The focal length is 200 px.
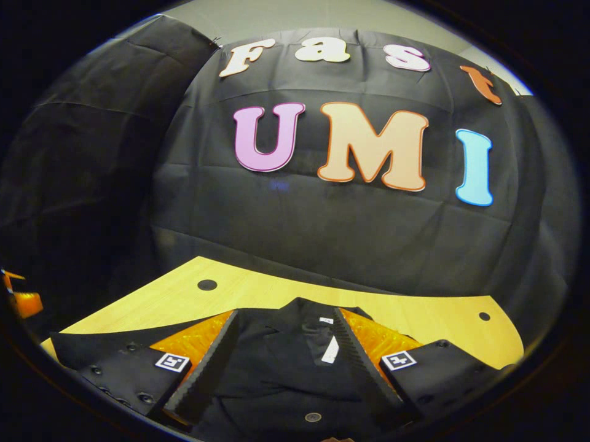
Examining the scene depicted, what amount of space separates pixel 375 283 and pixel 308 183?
461 millimetres

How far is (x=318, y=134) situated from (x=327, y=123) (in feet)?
0.180

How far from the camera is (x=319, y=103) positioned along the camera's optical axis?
609mm

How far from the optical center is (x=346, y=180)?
639mm

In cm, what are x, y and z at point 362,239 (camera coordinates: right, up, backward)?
(22.9, -6.6, -65.0)

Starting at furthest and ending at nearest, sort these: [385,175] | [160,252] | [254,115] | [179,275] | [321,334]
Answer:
[160,252] → [254,115] → [385,175] → [179,275] → [321,334]

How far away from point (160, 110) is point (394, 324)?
125.7 cm

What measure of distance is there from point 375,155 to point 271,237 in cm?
50.0

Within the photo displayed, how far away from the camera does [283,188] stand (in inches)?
28.10

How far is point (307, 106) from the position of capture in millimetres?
624

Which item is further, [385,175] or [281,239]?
[281,239]

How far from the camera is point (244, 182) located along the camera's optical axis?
754 millimetres

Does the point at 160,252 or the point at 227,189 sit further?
the point at 160,252

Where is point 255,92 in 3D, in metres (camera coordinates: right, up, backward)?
(-0.148, 0.608, -0.664)

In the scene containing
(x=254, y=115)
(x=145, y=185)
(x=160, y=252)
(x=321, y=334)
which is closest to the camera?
(x=321, y=334)

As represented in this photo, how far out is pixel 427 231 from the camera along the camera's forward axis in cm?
56.9

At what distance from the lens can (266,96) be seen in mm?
656

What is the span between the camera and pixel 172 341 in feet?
0.259

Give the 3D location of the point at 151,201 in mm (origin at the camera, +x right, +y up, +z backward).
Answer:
(-779, 144, -905)

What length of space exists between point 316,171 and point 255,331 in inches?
22.25

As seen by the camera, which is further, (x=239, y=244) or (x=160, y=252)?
(x=160, y=252)

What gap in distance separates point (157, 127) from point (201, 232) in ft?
2.110

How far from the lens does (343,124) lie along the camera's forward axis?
597mm
